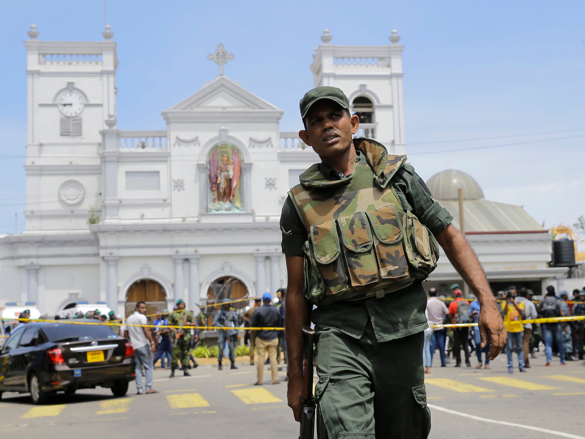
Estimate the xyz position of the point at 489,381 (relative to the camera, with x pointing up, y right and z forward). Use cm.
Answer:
(-296, 360, 1392)

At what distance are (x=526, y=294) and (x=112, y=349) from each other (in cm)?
1267

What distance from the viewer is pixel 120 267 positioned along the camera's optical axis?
41398 millimetres

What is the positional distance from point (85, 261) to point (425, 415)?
1653 inches

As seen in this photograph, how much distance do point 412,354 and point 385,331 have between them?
21cm

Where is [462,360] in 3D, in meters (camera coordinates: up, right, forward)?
(-3.92, 4.73, 21.13)

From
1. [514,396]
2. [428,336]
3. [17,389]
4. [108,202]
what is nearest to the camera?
[514,396]

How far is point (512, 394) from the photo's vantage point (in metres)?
11.6

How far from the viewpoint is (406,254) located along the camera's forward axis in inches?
147

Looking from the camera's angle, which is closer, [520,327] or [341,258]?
[341,258]

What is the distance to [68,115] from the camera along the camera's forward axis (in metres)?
44.7

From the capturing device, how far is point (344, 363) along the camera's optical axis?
3.63 m

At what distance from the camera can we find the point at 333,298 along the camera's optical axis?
3746 millimetres

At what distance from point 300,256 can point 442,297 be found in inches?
1183

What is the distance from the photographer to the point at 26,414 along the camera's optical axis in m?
11.6

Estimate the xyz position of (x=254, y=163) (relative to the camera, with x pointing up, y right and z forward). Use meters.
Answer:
(3.20, -2.18, 43.37)

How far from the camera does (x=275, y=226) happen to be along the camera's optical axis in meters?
42.4

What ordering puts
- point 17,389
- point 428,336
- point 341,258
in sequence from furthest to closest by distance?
point 428,336 > point 17,389 > point 341,258

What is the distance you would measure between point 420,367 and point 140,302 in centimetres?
1271

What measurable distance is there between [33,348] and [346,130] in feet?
35.6

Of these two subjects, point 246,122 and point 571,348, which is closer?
point 571,348

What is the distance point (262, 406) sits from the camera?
1129cm
